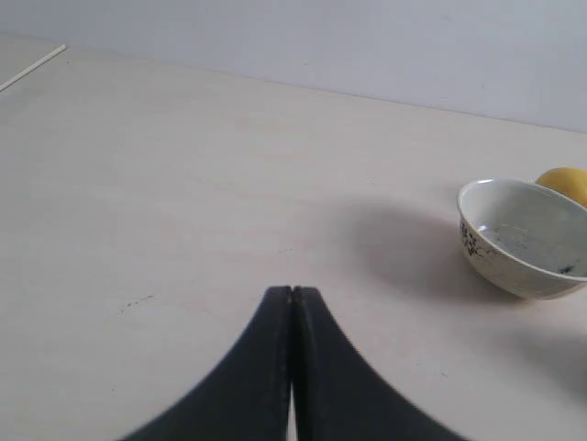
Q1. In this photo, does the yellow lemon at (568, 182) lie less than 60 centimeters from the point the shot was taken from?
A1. yes

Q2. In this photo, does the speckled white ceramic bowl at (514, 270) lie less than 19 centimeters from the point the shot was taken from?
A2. no

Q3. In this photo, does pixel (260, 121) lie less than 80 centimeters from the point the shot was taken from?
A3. yes

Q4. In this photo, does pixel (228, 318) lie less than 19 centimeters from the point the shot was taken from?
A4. no

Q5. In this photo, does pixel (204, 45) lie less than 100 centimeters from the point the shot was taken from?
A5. yes

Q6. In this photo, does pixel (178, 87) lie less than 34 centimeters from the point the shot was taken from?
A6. no

